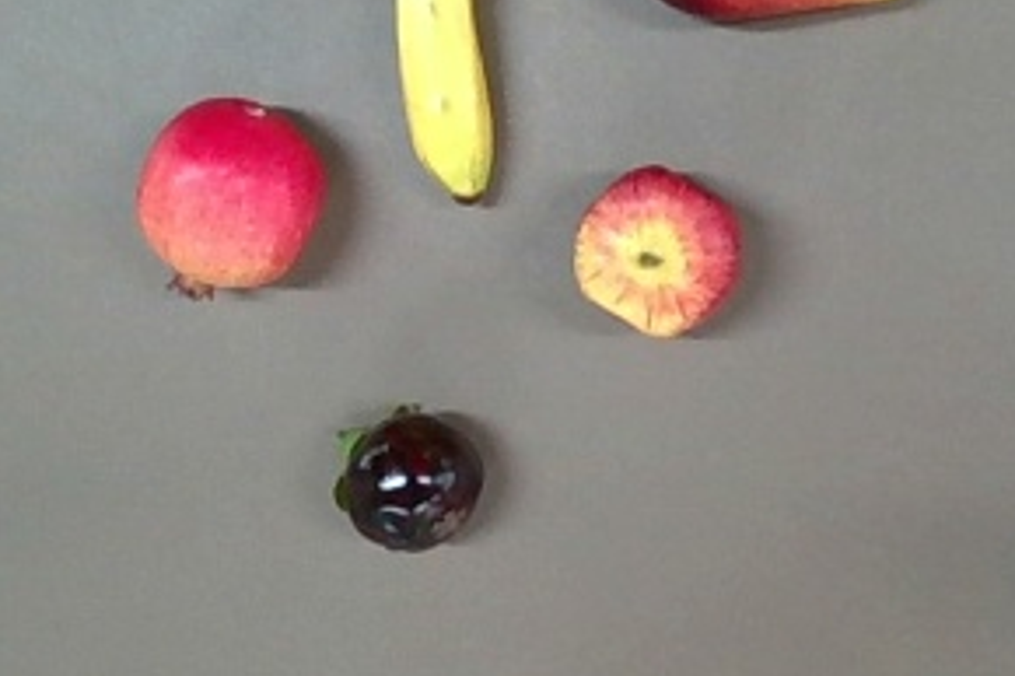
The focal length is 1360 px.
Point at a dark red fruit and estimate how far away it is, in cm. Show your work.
Location: (411, 478)
Edges: (409, 408), (409, 551)
Span in pixels = 551 - 408 = 143 px
True span: about 6.2 cm
Depth = focal length * true span / span in pixels = 1360 * 6.2 / 143 = 59.0 cm
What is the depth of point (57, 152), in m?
0.613
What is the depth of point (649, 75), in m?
0.589
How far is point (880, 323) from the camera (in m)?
0.599
